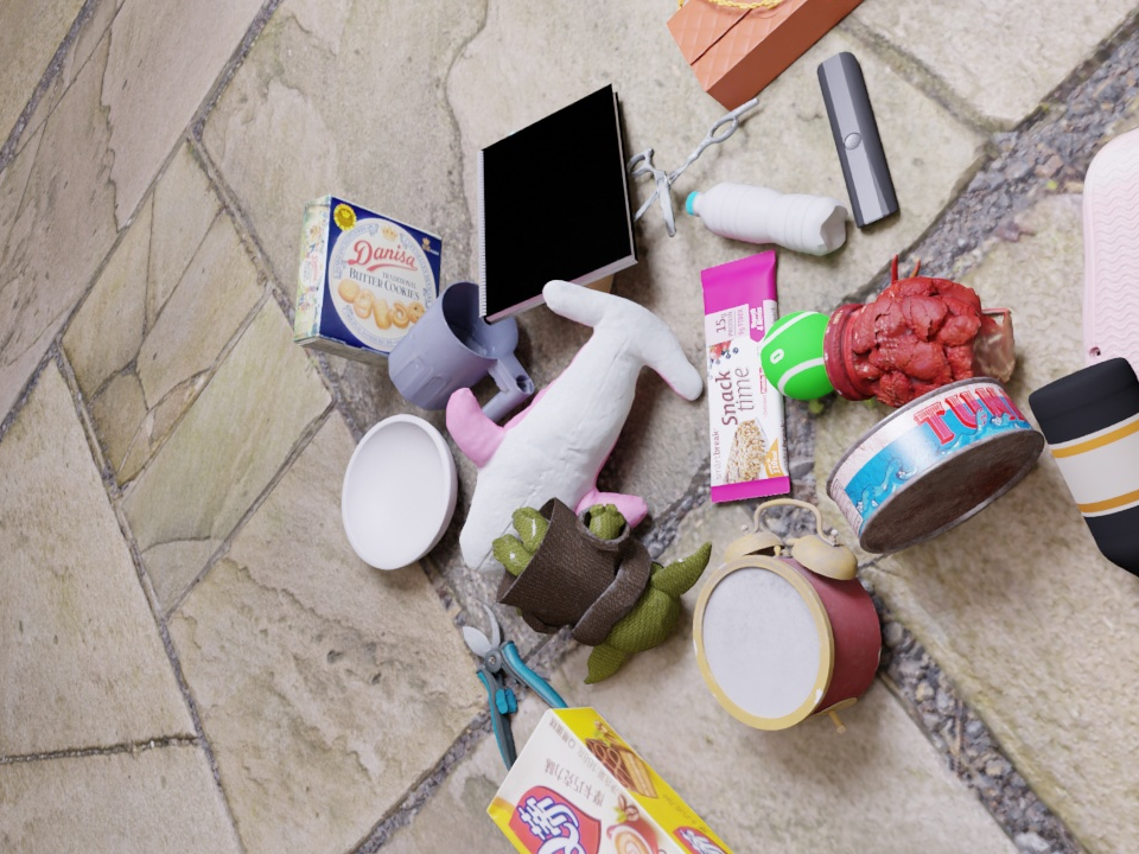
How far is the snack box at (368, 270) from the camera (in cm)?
106.8
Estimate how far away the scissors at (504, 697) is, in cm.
95.0
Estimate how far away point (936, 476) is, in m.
0.675
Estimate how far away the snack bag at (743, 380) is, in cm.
86.3
